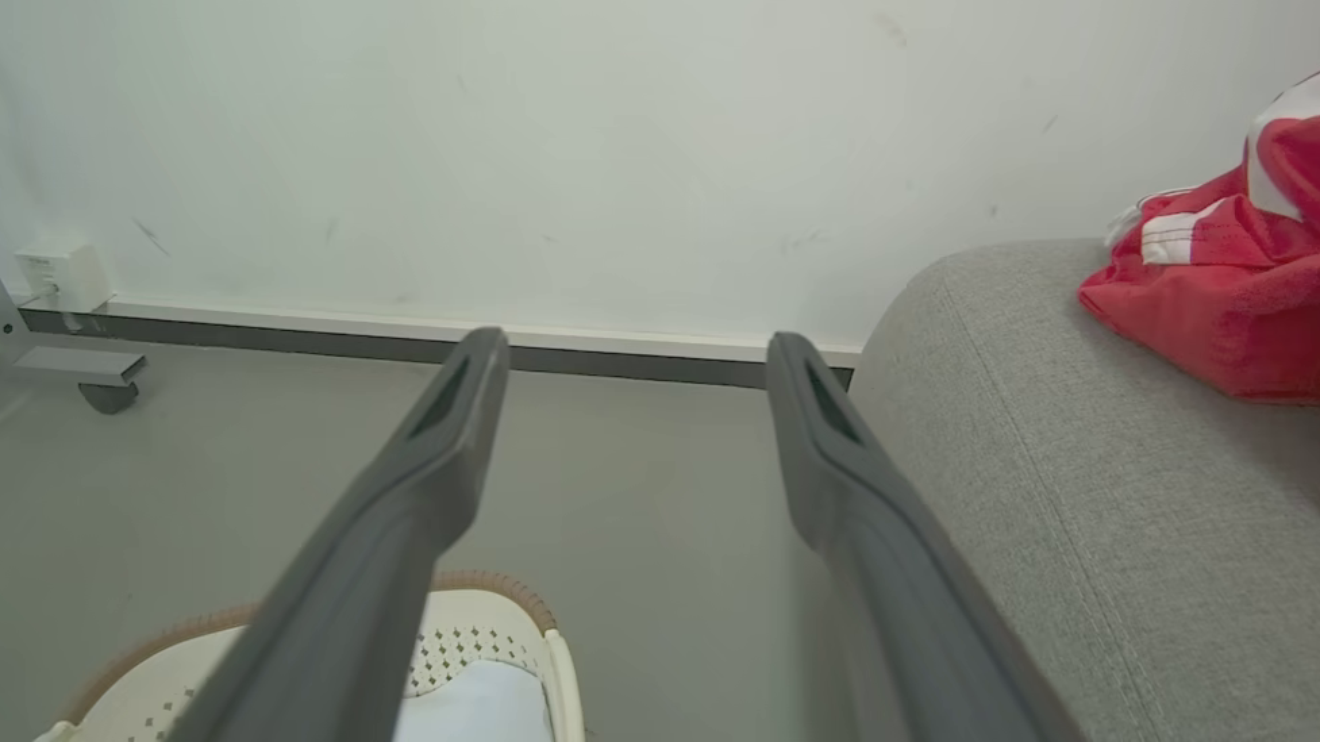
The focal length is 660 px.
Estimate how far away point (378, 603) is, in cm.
6.6
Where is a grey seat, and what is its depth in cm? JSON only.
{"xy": [1220, 618], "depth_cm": 21.6}
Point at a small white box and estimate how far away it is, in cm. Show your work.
Position in the image: (61, 264)
Opposite edges: (50, 241), (80, 311)
Size in the image = √((80 - 50)² + (311 - 241)²) = 76 px
Actual size ≈ 9.8 cm
Distance from the camera = focal length · actual size / size in the image = 660 · 9.8 / 76 = 85.1 cm
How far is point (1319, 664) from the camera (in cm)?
19.4
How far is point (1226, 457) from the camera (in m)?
0.259
